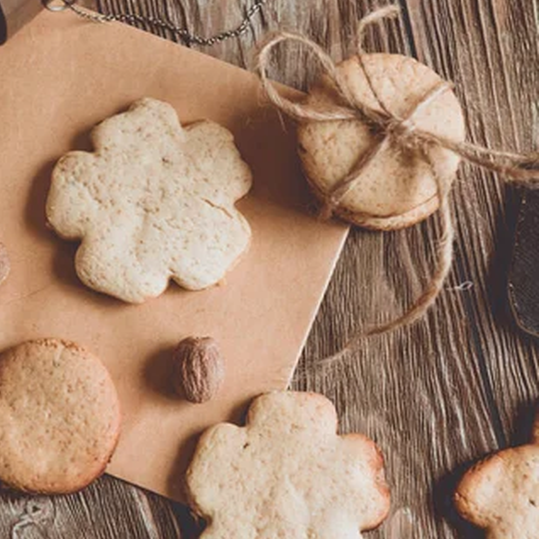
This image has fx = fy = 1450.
The true width of the round cookie located at x=394, y=165 is 5.5cm.
The physical width of the whole nutmeg located at x=197, y=368 comes out to 1.8cm.
